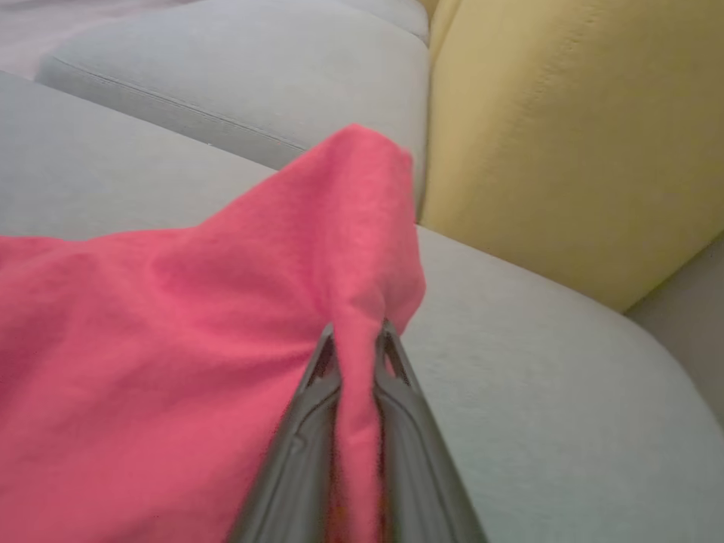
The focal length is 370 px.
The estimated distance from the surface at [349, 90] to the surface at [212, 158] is 0.373 m.
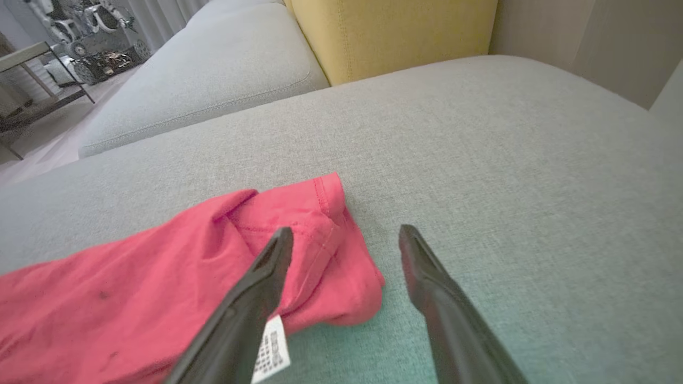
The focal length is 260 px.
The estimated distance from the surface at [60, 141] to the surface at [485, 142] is 2.315 m.
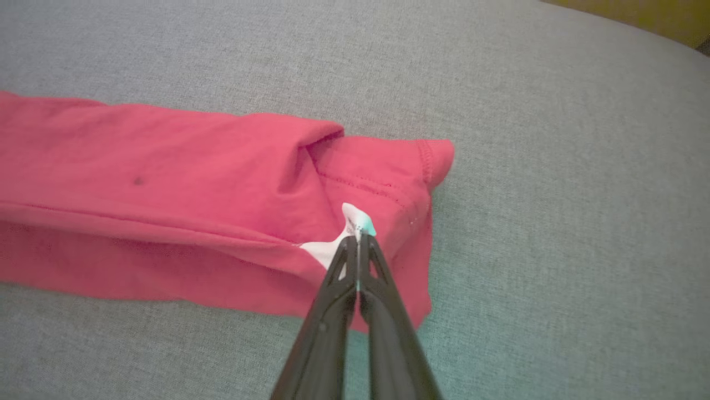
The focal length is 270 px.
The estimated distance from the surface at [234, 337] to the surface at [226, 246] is 0.060 m.
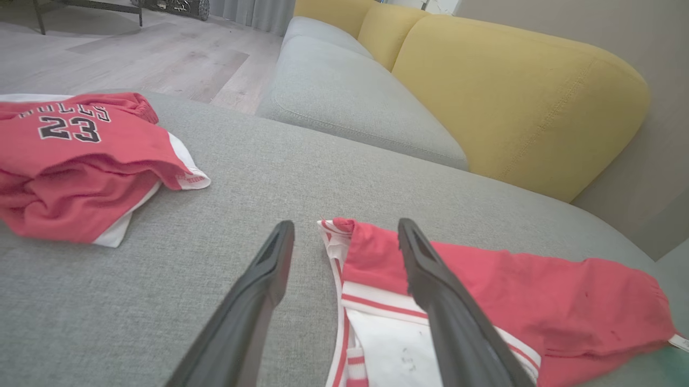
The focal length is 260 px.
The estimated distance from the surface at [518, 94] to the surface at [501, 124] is 0.080 m.
